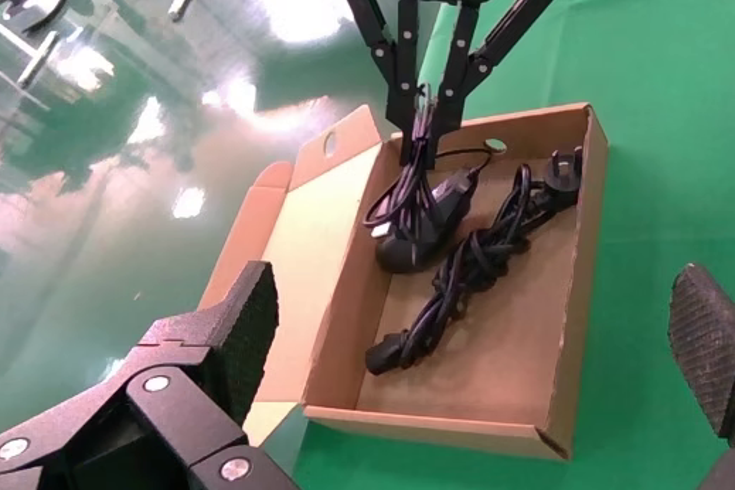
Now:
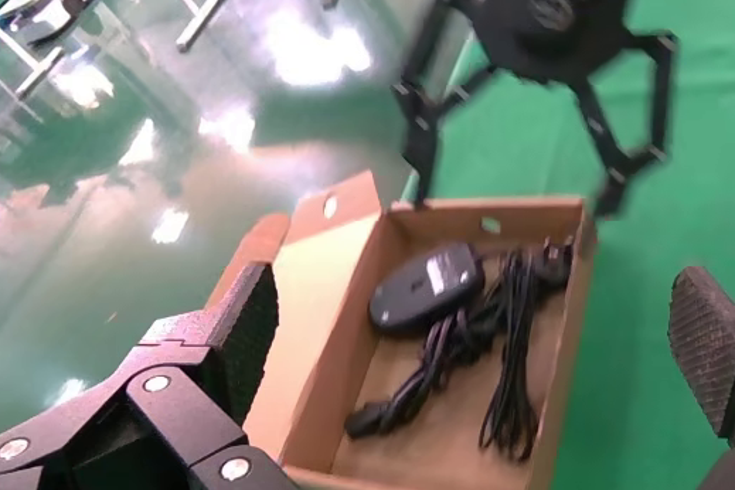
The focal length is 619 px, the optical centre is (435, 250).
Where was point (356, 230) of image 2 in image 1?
[358, 166]
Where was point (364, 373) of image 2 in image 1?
[381, 307]
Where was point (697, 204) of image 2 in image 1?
[710, 95]
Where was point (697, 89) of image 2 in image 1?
out of view
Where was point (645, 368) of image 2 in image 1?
[667, 271]
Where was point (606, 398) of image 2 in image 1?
[629, 306]
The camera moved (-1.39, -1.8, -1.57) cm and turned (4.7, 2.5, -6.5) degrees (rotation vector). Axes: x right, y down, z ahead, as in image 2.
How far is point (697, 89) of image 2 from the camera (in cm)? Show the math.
Same point in image 1: out of view, so can't triangulate
Depth ≈ 56.0 cm
